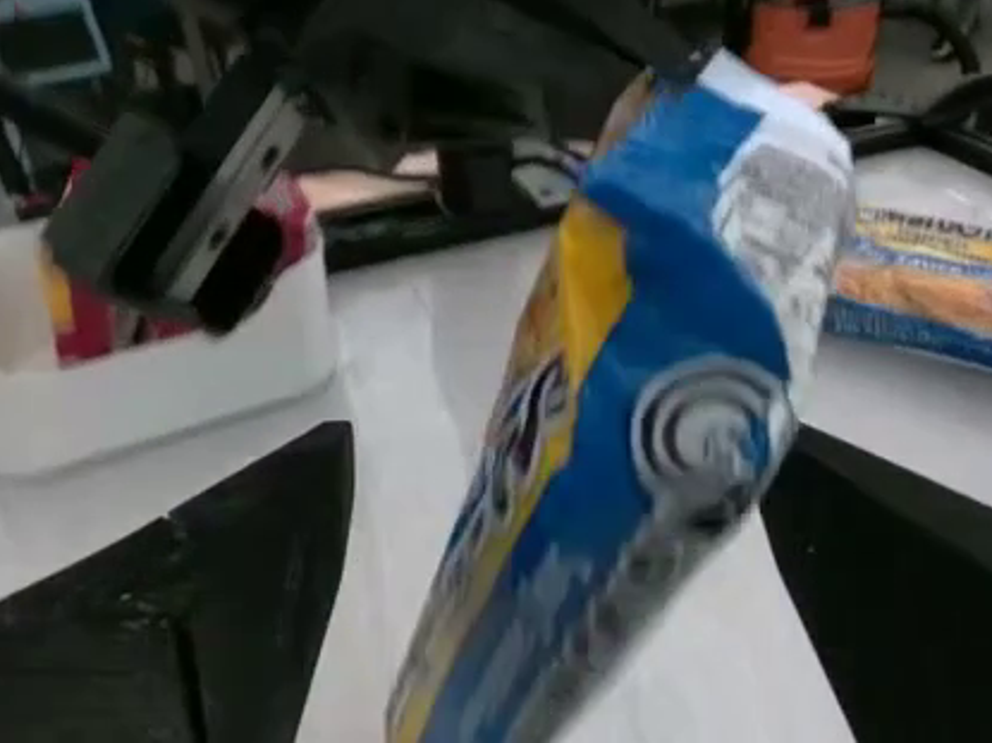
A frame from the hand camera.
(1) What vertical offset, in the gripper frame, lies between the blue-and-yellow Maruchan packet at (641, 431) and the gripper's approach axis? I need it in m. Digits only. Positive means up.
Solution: 0.021
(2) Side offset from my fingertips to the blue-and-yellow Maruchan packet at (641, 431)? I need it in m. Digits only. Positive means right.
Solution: 0.005
